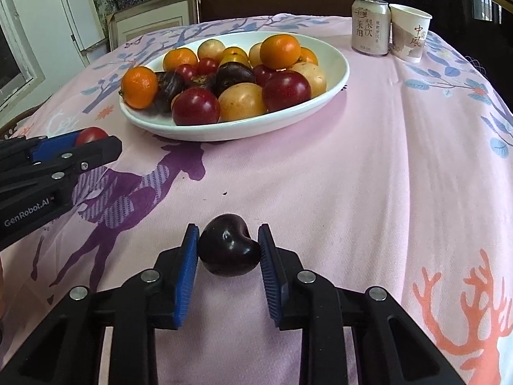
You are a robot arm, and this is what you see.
- the dark purple fruit located at [226, 248] real width (cm): 2.6
- lens-to-can located at [370, 13] distance (cm): 24.9
- estimated depth of the plate located at [333, 62] (cm): 23.1
- closest between the paper cup located at [409, 22] and the dark purple fruit located at [226, 248]: dark purple fruit
